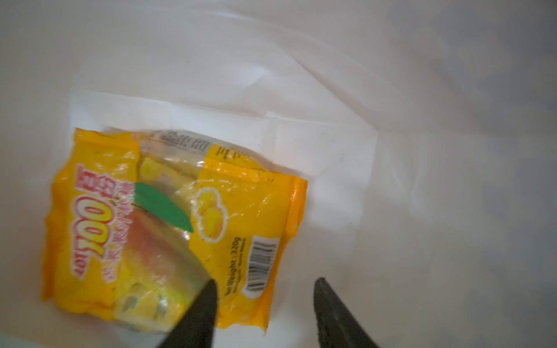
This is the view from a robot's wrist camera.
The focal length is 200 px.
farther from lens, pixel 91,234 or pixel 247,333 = pixel 247,333
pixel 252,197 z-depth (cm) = 14.2
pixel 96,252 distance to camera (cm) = 14.9
